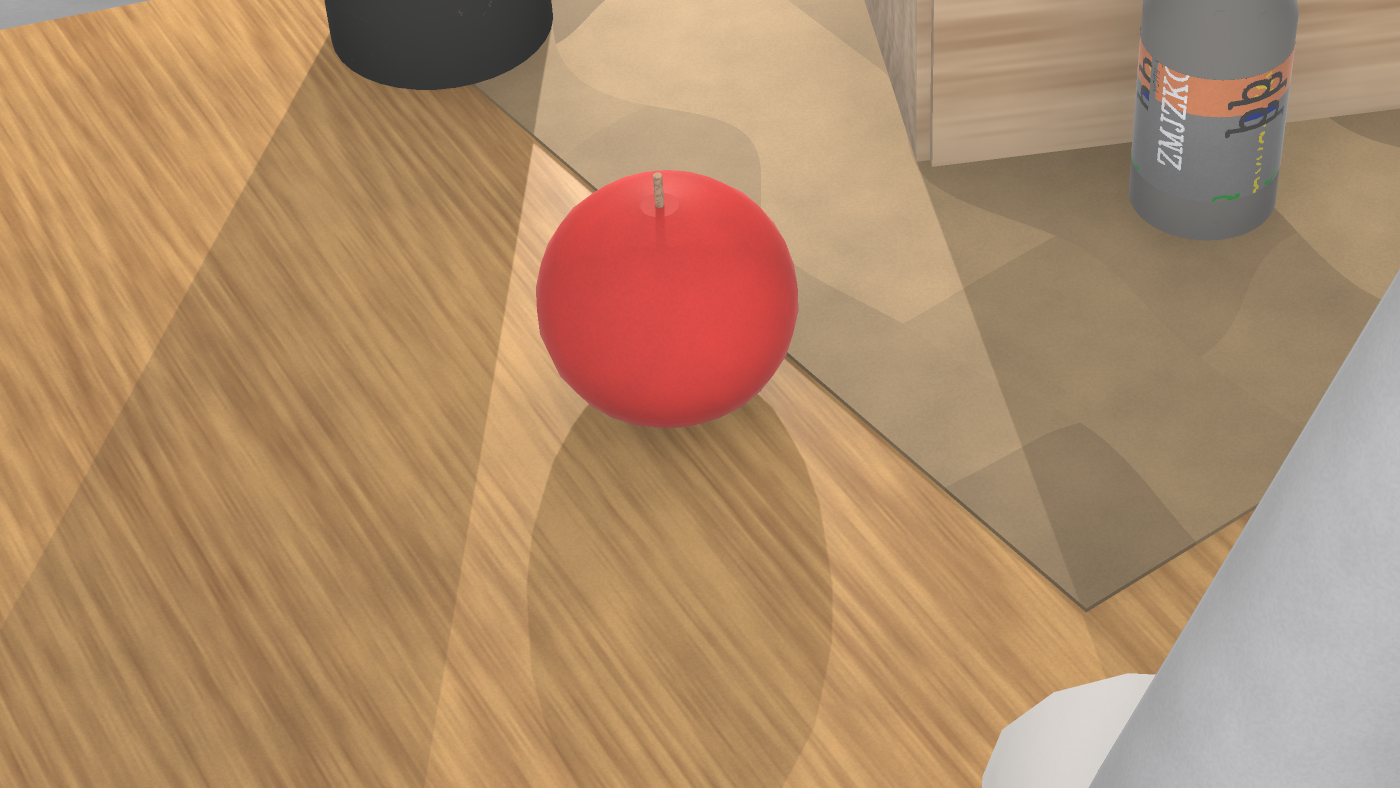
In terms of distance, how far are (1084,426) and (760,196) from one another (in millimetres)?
141

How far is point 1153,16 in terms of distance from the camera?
0.762 meters

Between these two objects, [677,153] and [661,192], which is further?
[677,153]

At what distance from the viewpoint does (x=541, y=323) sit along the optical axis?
73.3cm

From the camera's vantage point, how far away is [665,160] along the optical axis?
2.759 feet

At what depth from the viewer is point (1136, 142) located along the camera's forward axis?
79.6 cm

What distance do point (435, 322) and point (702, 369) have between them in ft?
0.371

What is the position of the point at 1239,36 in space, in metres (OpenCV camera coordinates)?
(0.153, -0.101, 0.750)

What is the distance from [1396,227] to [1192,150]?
0.072 metres

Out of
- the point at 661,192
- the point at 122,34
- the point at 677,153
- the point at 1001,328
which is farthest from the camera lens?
the point at 122,34

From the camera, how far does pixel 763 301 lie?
71.6 cm

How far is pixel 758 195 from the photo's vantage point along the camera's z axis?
825 millimetres

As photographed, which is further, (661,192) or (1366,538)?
(661,192)

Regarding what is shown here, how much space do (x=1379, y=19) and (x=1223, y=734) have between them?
1.419 feet

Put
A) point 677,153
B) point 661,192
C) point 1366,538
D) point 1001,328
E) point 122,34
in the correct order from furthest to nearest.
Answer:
1. point 122,34
2. point 677,153
3. point 1001,328
4. point 661,192
5. point 1366,538

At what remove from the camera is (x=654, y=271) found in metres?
0.706

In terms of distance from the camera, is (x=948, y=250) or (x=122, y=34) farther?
(x=122, y=34)

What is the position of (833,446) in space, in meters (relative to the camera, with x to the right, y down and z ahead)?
(0.037, 0.015, 0.743)

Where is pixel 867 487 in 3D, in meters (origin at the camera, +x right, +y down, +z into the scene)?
(0.046, 0.026, 0.730)

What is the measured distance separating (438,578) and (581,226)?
4.06 inches

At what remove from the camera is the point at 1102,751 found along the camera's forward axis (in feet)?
1.644

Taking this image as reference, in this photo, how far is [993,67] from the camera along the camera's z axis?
0.809 metres

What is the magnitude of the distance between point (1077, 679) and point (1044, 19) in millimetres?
223
